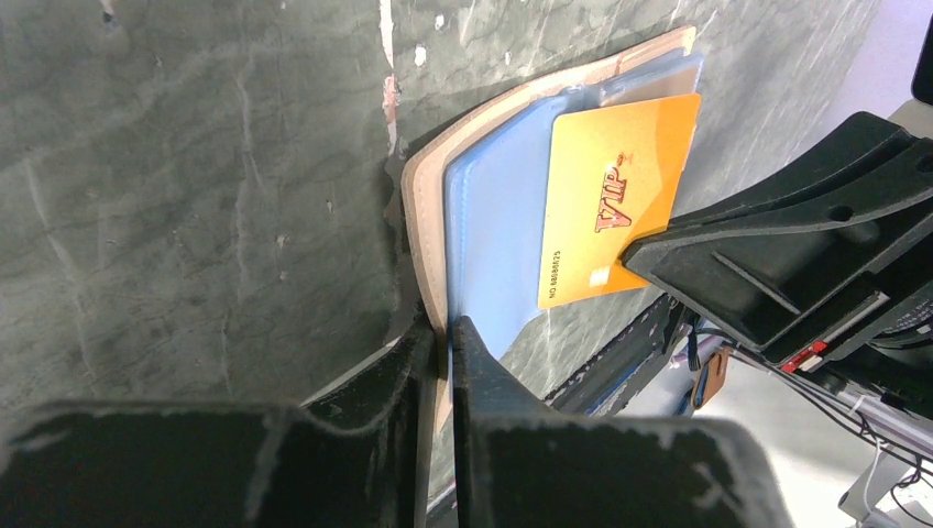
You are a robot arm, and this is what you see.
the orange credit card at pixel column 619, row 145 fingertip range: 8.4cm
